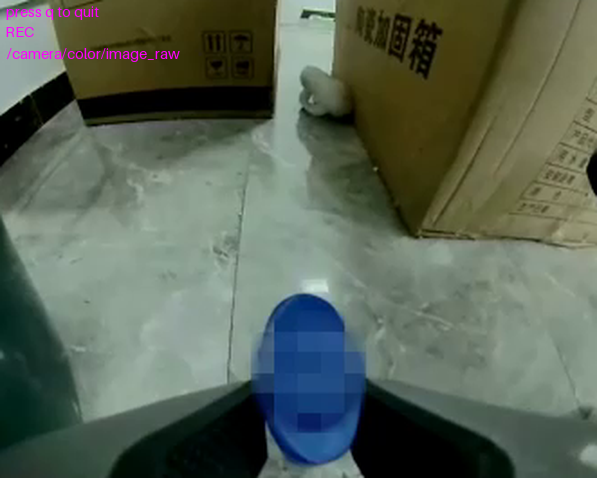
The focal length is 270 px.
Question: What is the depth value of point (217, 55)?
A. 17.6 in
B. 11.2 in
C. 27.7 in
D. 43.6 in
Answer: A

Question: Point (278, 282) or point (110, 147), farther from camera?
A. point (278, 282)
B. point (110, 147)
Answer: B

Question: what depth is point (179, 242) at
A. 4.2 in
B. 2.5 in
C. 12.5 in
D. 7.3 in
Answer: C

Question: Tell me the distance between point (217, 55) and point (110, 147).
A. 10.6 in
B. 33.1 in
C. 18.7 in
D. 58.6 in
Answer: A

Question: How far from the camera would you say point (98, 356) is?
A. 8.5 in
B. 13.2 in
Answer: A

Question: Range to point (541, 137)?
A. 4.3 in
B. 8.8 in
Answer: B

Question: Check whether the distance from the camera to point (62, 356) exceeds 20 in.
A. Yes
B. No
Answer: B

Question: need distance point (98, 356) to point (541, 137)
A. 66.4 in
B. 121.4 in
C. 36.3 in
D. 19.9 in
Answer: D

